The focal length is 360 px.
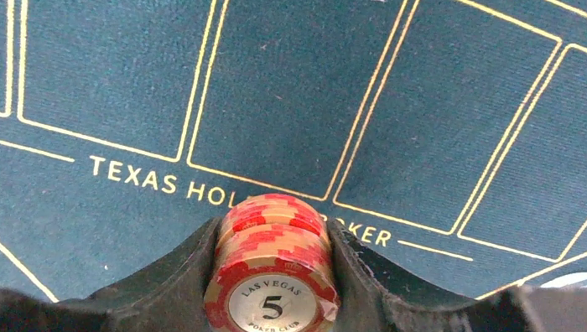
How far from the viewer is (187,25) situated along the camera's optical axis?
0.125 metres

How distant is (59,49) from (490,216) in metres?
0.189

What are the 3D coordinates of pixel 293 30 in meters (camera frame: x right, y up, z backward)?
(0.000, 0.048, -0.129)

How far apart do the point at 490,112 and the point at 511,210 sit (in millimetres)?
50

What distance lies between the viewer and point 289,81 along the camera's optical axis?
0.136 metres

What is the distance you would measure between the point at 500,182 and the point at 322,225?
0.291ft

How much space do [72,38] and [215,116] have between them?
5.5cm

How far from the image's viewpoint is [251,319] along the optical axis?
0.349 ft

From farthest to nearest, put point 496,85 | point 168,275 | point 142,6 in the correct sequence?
point 496,85 > point 142,6 > point 168,275

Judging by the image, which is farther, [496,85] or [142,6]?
[496,85]

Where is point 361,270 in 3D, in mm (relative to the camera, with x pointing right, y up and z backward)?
(17, -26, -89)

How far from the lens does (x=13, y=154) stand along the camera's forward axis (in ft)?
0.439

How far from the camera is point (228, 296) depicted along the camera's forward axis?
10.3cm

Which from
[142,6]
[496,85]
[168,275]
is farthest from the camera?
[496,85]

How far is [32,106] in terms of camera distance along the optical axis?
128 mm

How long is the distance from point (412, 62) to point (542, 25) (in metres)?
0.049

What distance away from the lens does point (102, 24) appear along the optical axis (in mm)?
121

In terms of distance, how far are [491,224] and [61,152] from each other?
0.616ft

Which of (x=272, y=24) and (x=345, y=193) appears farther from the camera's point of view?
(x=345, y=193)

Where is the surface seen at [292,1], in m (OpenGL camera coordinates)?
(-0.001, 0.056, -0.126)

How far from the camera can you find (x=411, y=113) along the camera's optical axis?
0.146 metres

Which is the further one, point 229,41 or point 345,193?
point 345,193

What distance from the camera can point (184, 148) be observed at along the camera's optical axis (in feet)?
0.461
